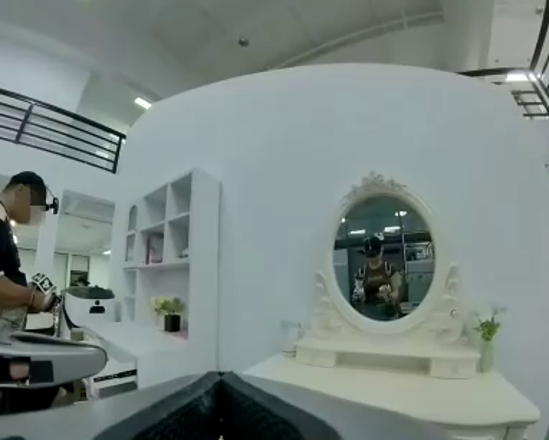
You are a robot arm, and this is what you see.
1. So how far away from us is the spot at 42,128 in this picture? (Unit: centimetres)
201.0
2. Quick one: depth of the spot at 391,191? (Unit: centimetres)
97.8
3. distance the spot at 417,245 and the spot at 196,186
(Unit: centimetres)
126.7
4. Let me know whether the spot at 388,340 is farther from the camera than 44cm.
Yes
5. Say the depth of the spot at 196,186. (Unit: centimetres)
137.4
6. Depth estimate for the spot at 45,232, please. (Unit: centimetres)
179.0
